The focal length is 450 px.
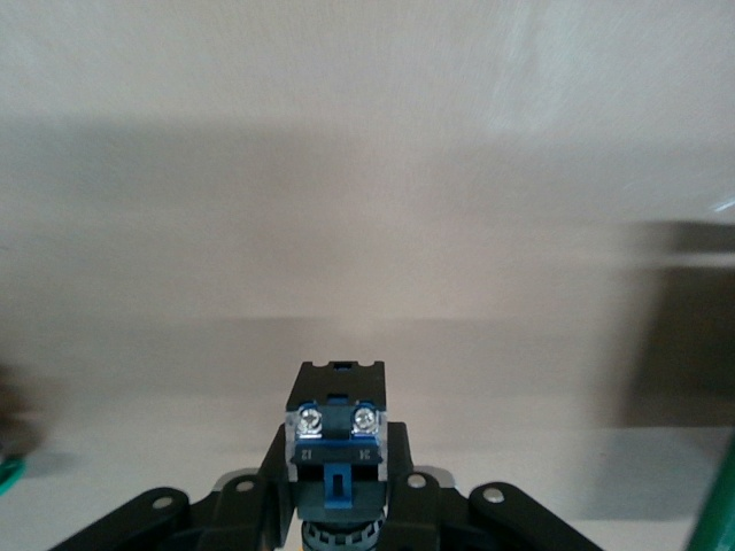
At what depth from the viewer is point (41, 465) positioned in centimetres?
23.3

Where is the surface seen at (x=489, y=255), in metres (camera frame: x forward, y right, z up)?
(0.201, 0.054, 0.011)

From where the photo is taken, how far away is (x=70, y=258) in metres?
0.192

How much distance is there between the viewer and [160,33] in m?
0.162

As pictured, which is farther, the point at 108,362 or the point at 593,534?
the point at 593,534

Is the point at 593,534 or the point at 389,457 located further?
the point at 593,534

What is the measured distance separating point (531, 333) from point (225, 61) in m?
0.179

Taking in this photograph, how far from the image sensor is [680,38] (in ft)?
0.561

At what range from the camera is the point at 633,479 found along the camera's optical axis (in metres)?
0.257

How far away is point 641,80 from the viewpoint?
0.176 m

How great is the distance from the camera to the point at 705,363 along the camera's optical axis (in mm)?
229

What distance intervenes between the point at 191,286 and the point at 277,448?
3.68 inches

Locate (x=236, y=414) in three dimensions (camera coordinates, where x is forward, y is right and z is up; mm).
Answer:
(227, -69, -69)

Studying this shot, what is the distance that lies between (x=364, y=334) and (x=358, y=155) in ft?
0.273

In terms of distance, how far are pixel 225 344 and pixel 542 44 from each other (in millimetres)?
187

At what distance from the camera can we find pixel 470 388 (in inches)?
9.01

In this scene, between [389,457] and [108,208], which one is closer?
[389,457]

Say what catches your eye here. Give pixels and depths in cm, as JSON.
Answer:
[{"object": "relay socket", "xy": [335, 441], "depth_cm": 13.1}]
